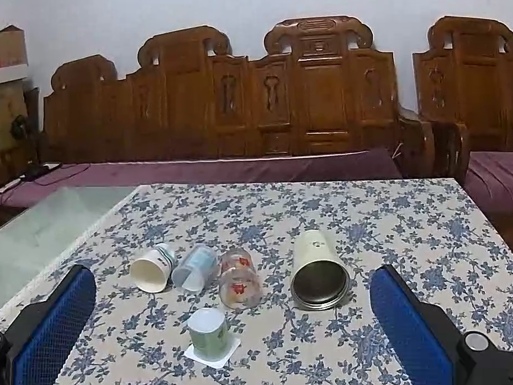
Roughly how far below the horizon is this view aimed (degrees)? About 23 deg.
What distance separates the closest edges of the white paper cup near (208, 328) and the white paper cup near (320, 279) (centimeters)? About 11.8 cm.
